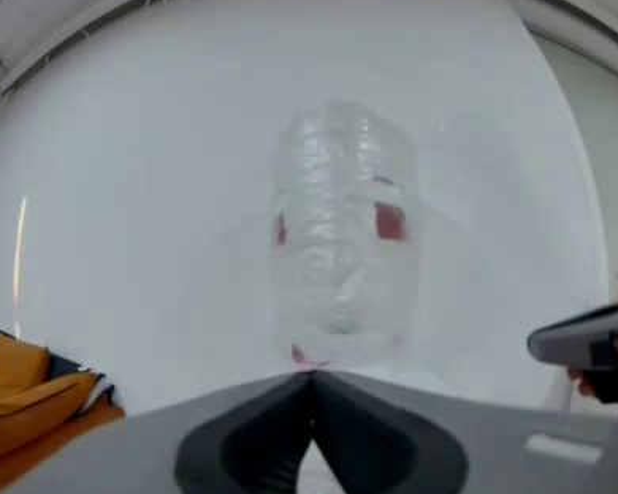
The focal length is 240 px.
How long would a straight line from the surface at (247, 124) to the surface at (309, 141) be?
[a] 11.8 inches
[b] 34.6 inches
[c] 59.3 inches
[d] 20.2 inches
d
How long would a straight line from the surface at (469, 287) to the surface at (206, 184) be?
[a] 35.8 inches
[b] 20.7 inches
a
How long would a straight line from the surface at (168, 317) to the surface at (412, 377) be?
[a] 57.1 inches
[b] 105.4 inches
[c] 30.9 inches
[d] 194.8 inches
c
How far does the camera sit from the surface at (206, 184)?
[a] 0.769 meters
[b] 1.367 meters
a
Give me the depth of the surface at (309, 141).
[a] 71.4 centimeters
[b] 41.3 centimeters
b
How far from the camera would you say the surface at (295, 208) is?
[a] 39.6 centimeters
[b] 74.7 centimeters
a
